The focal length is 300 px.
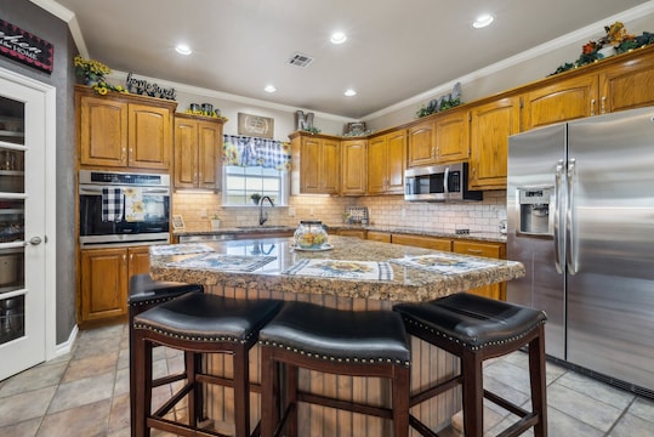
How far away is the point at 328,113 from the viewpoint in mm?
5153

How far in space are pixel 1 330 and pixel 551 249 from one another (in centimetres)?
410

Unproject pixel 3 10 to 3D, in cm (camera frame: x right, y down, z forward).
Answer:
(-224, -143, 184)

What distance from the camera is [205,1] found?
221 cm

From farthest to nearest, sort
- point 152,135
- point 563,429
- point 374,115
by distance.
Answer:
point 374,115
point 152,135
point 563,429

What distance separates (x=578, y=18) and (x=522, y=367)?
9.55 ft

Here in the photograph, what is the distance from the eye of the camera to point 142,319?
1136mm

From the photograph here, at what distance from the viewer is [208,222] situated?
4040mm

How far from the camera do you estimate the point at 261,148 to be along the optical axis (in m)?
4.41

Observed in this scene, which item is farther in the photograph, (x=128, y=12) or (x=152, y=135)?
(x=152, y=135)

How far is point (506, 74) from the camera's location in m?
3.46

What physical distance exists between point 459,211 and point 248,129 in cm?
313

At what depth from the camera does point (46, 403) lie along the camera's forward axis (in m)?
1.73

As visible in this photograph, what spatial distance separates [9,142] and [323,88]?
3262 mm

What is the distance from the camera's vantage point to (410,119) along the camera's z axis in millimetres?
4609

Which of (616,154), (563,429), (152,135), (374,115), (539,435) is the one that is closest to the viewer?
(539,435)

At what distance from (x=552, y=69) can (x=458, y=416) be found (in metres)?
3.25

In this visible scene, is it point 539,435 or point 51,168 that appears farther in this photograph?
point 51,168

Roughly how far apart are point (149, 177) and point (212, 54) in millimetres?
1468

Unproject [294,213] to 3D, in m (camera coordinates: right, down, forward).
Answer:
(-0.56, -0.10, 4.83)

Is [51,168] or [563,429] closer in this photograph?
[563,429]

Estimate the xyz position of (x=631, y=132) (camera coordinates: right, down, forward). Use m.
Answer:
(1.98, -0.57, 2.12)

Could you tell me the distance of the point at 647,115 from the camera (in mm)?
2063
